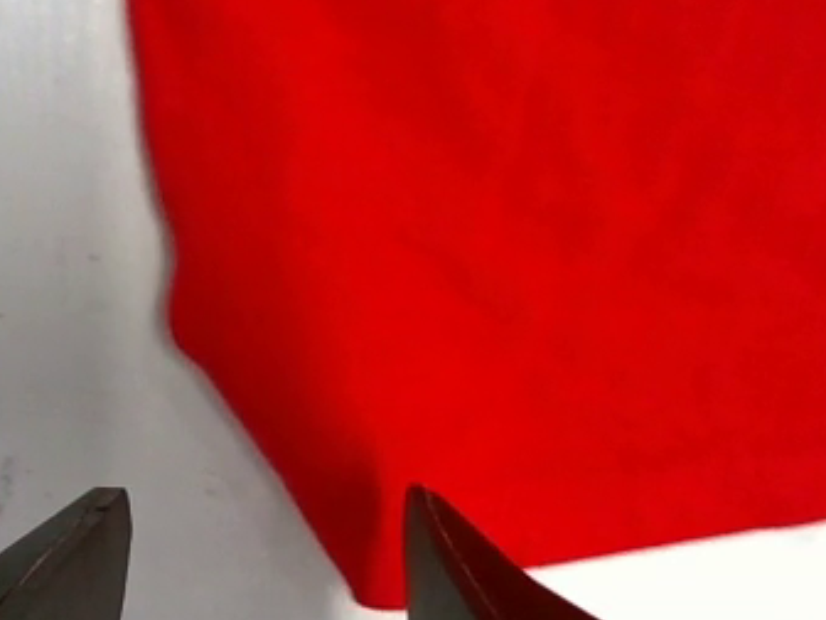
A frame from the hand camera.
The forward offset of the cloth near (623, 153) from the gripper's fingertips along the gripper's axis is 0.064 meters.
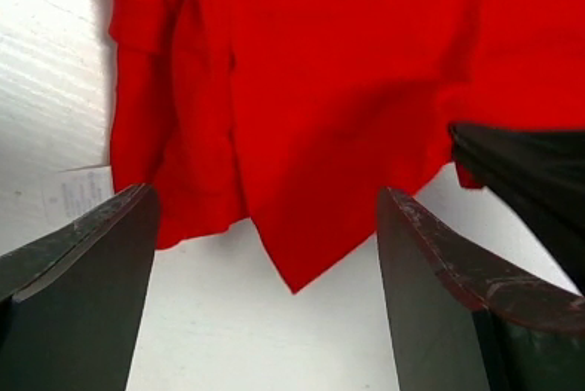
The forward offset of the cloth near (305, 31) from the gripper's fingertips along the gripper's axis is 0.134 meters.
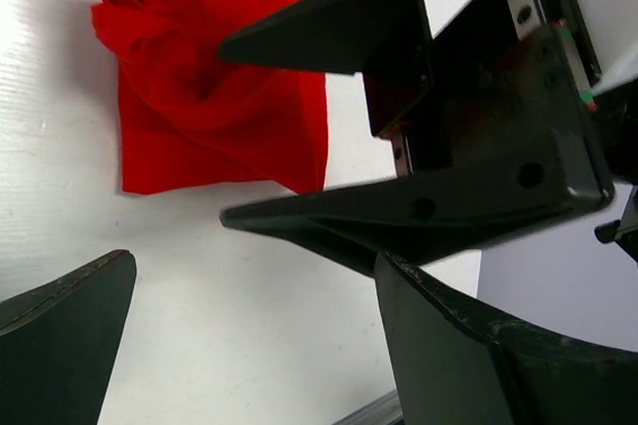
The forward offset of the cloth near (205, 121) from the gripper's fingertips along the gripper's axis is 0.139 meters.
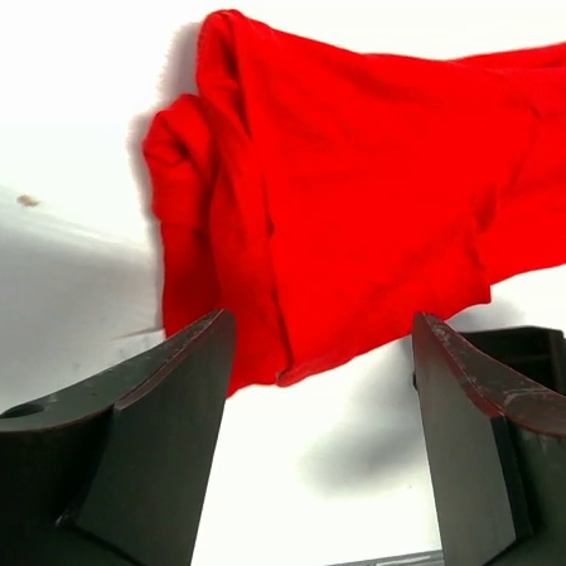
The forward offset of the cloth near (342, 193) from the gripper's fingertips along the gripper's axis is 0.106 meters.
